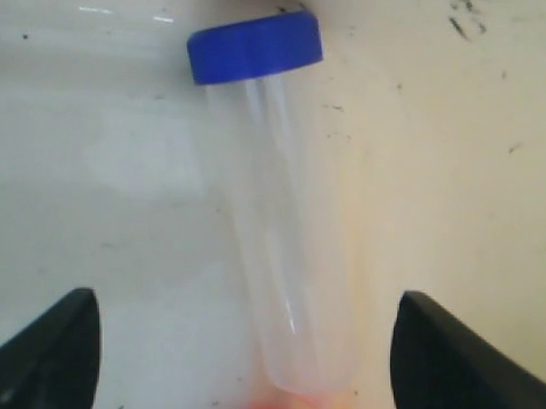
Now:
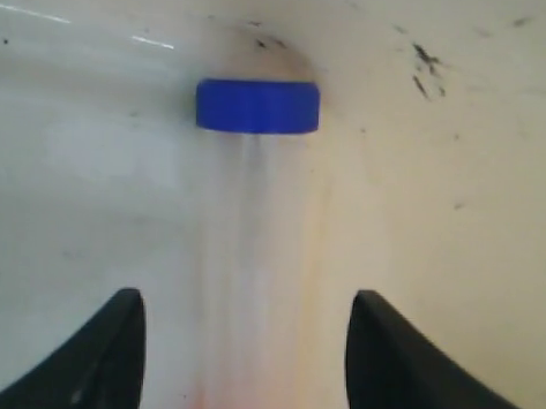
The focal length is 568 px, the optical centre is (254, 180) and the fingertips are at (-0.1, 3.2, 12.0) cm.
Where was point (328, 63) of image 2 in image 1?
[354, 19]
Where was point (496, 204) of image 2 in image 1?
out of view
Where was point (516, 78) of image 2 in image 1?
out of view
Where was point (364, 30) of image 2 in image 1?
out of view
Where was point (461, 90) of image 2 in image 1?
[504, 23]
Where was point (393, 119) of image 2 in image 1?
[431, 68]
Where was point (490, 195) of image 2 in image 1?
out of view
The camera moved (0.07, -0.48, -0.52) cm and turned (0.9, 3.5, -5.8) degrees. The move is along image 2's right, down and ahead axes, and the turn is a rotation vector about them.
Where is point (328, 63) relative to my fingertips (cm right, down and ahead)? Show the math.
Same point in image 1: (354, 19)
Lens distortion: small
Without the rotation = (354, 19) rotated by (-0.9, -3.5, 5.8) degrees = (333, 39)
Shift in y = 39 - 63 = -24 px
Pixels from centre = 39 - 180 = -141 px
Depth = (focal length * move down - pixels from centre * move ahead) / shift = (568 * (-0.48) - (-141) * (-0.52)) / (-24) = (-272.64 - 73.32) / (-24) = -345.96 / (-24) = 14.4 cm
Right of the camera = (x - centre x) * depth / focal length = (328 - 254) * 14.4 / 568 = 1.9 cm
Down from the camera = (y - centre y) * depth / focal length = (63 - 180) * 14.4 / 568 = -3.0 cm
Offset = (right, down, depth) - fingertips = (1.9, -3.0, 14.4) - (-0.1, 3.2, 12.0) = (2.0, -6.2, 2.4) cm
Between the fingers? no
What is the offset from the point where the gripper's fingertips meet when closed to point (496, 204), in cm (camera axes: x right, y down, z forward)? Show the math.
Same point in image 1: out of view, so can't triangulate
Depth by eye: about 11.6 cm
Right of the camera = (x - centre x) * depth / focal length = (496 - 254) * 11.6 / 568 = 4.9 cm
Down from the camera = (y - centre y) * depth / focal length = (204 - 180) * 11.6 / 568 = 0.5 cm
Offset = (right, down, depth) - fingertips = (4.9, 0.5, 11.6) - (-0.1, 3.2, 12.0) = (5.0, -2.7, -0.4) cm
Between the fingers? no
